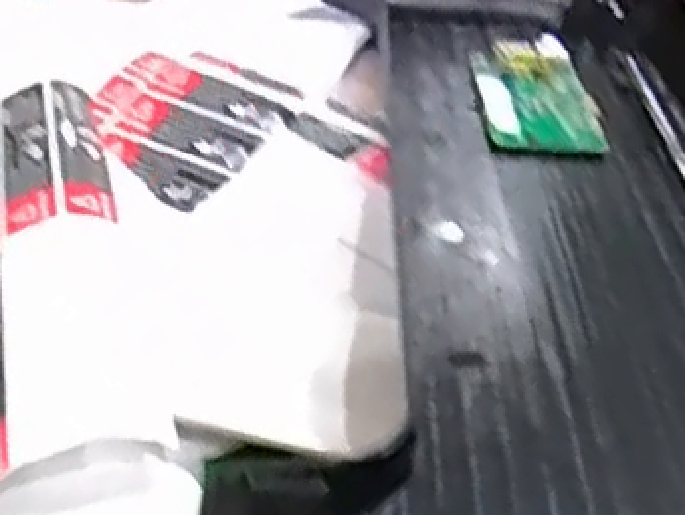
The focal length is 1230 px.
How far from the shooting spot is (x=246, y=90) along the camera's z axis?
21.91 inches

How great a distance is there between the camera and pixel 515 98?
54.0 centimetres

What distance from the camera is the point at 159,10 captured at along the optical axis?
0.74 metres

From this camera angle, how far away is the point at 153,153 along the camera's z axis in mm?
535

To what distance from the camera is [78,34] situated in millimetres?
698

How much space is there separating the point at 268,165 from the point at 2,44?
230mm

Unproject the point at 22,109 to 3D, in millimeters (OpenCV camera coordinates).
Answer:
(-139, -64, 536)

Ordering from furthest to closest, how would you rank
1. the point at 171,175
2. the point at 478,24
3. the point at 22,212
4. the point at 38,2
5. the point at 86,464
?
the point at 38,2, the point at 478,24, the point at 171,175, the point at 22,212, the point at 86,464

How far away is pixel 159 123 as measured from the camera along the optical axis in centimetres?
54.8

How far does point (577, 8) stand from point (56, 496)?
0.38 metres

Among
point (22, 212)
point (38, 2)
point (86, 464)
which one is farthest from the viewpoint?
point (38, 2)

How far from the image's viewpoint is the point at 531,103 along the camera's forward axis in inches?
21.03

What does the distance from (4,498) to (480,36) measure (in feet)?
1.10

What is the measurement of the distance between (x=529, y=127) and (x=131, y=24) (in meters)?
0.30

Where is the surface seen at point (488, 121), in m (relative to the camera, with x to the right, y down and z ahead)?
(0.061, -0.057, 0.516)

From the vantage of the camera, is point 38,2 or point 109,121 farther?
point 38,2

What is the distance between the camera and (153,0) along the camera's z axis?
0.73 metres

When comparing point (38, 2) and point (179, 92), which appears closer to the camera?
point (179, 92)

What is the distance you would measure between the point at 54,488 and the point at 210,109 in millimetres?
220

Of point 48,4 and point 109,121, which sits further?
point 48,4

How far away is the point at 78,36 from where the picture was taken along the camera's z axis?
2.291 ft

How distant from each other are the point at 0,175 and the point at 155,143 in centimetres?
7.2

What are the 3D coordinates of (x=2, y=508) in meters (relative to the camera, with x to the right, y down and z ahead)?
(-0.102, 0.076, 0.368)
